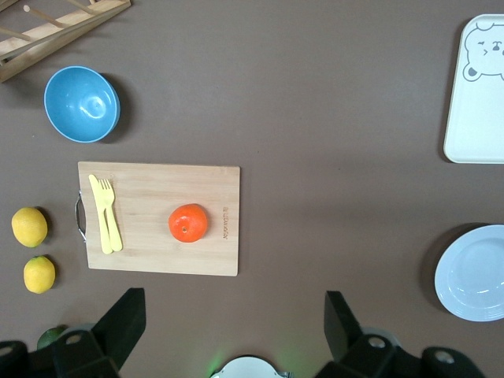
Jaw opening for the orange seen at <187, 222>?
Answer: About 0.073 m, judging by the image.
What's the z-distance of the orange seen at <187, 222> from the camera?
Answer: I'd say 0.578 m.
